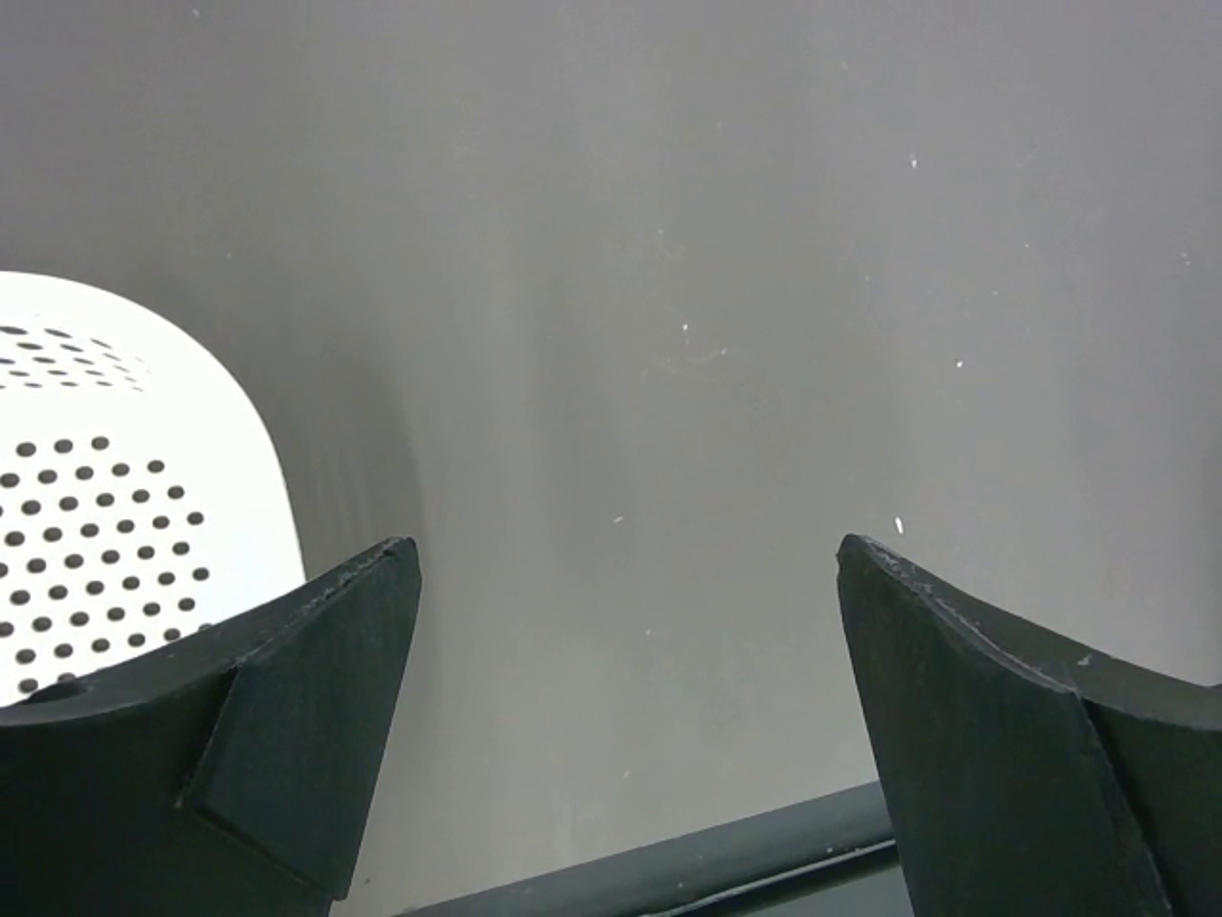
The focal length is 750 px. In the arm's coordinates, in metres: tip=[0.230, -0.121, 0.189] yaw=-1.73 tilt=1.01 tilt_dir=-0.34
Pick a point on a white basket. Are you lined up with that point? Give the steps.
White basket: at (146, 516)
Going straight down, the gripper lands at: (518, 548)
Error right in the image ~ -0.142 m
Error up in the image ~ 0.013 m
Image right, in the arm's axes = (cos(yaw), sin(yaw)) = (cos(-1.73), sin(-1.73)) = (-0.159, -0.987)
Image up, in the arm's axes = (-sin(yaw), cos(yaw)) = (0.987, -0.159)
Move = error right * image right + error up * image up = -0.142 * (-0.159, -0.987) + 0.013 * (0.987, -0.159) = (0.035, 0.138) m
New position = tip + move = (0.230, -0.121) + (0.035, 0.138) = (0.265, 0.017) m
Distance to move = sqrt(0.035**2 + 0.138**2) = 0.142 m
Lined up (within 0.02 m)? 0.142 >= 0.02, so no
